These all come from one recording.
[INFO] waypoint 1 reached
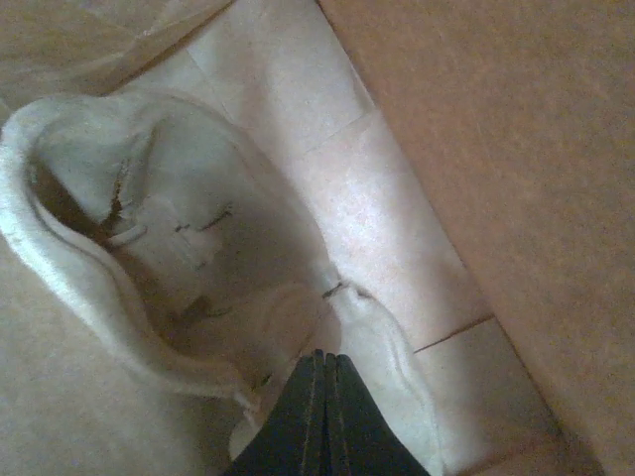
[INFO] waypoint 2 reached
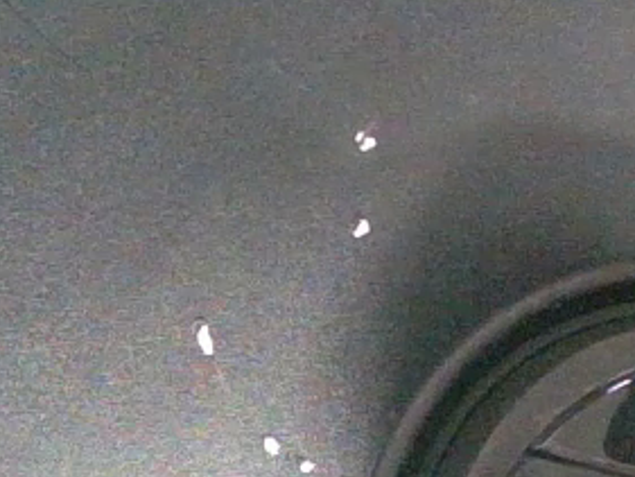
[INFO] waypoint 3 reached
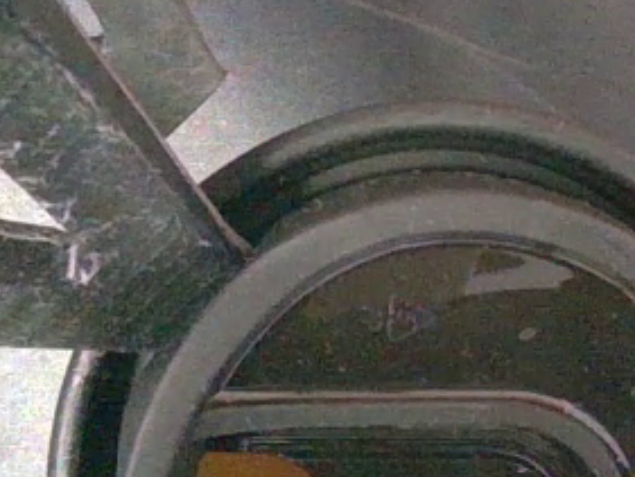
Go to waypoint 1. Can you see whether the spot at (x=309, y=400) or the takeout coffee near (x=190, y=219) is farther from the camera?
takeout coffee near (x=190, y=219)
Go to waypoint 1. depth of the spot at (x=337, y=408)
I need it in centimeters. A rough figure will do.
7
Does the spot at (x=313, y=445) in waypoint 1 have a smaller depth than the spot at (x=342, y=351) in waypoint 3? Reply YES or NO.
YES
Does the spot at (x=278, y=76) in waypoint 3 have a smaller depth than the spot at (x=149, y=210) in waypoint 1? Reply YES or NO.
NO
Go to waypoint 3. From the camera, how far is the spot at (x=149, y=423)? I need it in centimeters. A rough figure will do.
8
